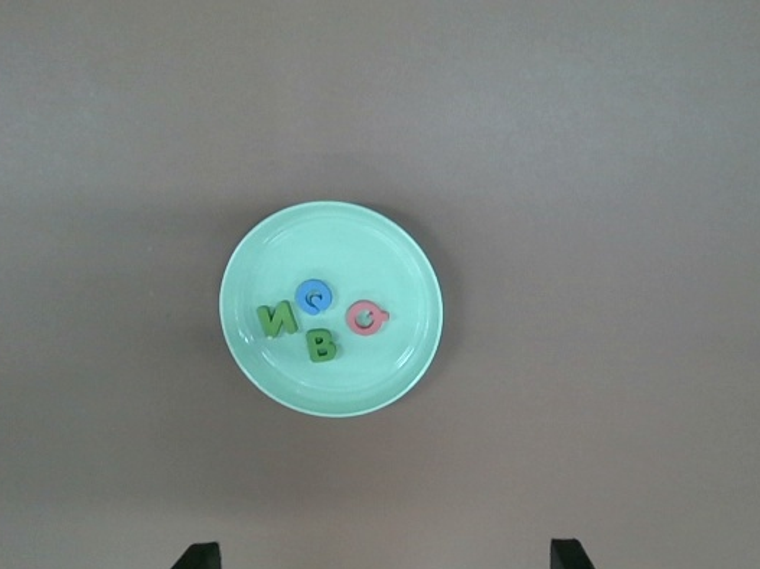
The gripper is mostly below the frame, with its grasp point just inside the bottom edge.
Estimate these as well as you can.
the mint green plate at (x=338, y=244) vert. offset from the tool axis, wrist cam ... up: 4.4 inches
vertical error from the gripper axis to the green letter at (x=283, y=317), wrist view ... up: 1.8 inches
